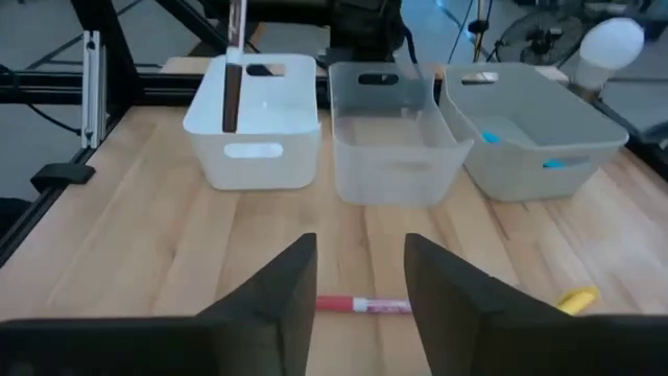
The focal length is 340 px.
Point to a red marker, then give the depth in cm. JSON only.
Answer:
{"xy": [362, 306], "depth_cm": 27.6}

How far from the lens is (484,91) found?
498 millimetres

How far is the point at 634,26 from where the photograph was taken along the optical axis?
0.390 m

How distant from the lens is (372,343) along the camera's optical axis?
0.263 m

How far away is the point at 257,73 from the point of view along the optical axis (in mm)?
477

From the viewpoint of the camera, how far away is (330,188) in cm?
39.1

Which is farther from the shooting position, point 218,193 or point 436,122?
point 436,122

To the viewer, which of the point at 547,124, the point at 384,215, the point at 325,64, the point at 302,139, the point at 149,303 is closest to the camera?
the point at 149,303

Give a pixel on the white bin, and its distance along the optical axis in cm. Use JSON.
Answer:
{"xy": [253, 120], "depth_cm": 48.0}

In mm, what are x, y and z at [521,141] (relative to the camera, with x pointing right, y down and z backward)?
(266, -68, -471)

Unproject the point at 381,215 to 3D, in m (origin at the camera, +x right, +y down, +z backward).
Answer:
(0.053, 0.027, -0.360)

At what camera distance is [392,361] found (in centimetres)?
25.4

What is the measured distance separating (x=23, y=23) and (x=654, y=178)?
4518 millimetres

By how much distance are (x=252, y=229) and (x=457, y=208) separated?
22.2cm

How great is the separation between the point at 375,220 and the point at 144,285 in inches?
8.78

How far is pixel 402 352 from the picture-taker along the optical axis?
0.259 meters

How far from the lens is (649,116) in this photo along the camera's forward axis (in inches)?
87.53

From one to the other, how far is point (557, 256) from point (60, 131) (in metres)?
0.634

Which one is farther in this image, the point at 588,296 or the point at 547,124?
the point at 547,124
